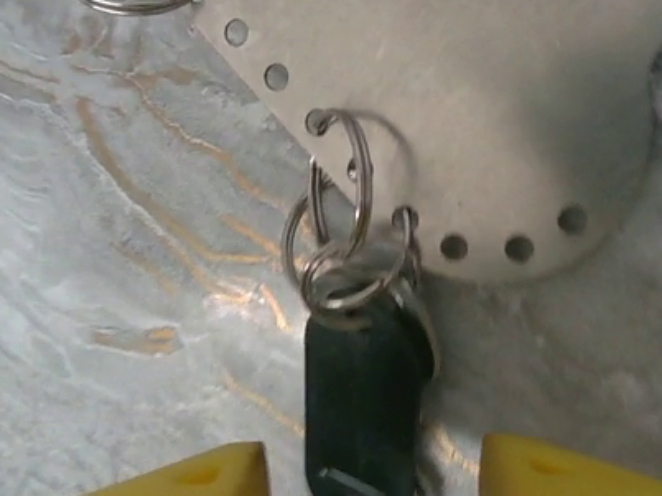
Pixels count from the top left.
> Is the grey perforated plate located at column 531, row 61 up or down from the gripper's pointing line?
up
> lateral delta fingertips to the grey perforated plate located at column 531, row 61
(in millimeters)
right: 23 millimeters
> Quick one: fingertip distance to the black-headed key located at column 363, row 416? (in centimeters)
approximately 1.2 centimeters
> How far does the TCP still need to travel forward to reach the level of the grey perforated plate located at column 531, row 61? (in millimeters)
approximately 24 millimeters
